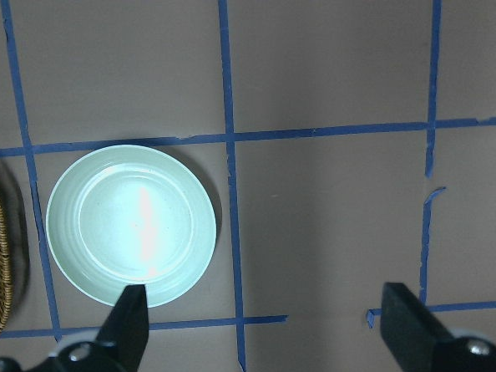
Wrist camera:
In this image, how far are the gripper's fingertips from the plate at pixel (131, 221)?
(A) 342 mm
(B) 78 mm
(C) 717 mm
(D) 163 mm
=> A
